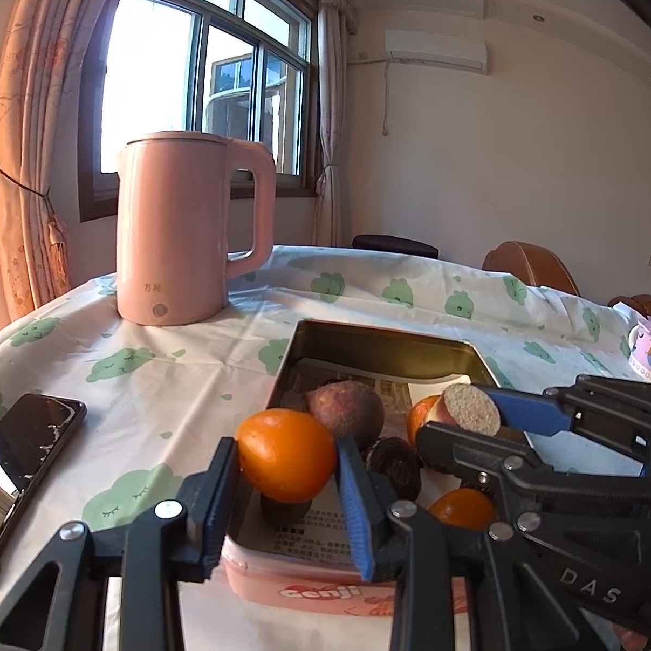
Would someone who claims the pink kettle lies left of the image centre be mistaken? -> no
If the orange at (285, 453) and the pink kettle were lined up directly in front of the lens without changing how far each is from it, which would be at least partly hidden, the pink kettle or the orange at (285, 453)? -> the pink kettle
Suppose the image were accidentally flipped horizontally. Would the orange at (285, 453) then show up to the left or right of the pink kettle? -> left
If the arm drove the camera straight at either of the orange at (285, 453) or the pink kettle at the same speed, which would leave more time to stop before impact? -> the pink kettle
